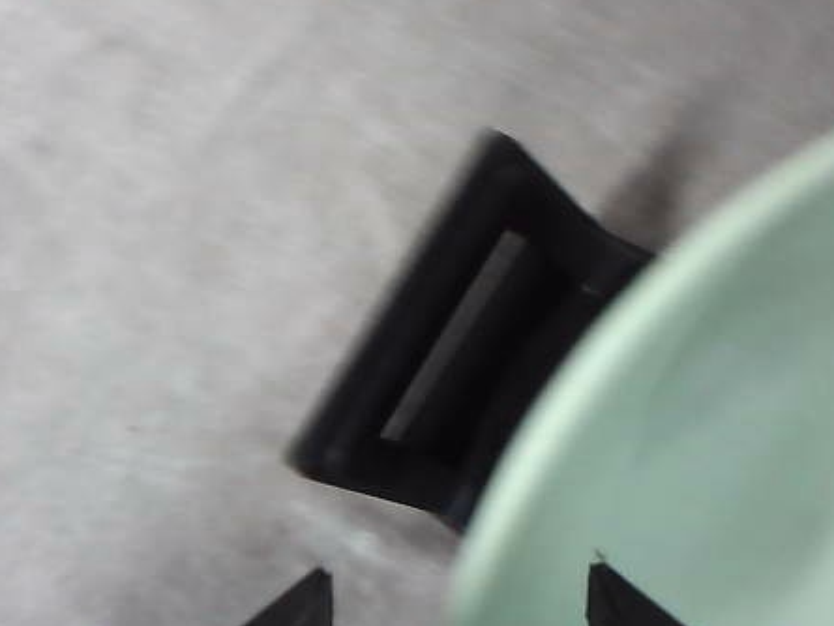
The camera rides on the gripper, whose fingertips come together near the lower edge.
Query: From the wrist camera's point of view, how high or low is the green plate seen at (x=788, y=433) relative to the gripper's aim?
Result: up 0.4 inches
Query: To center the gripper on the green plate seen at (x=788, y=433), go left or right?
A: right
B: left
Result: A
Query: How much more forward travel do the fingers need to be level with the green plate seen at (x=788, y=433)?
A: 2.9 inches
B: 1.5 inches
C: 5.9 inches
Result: B
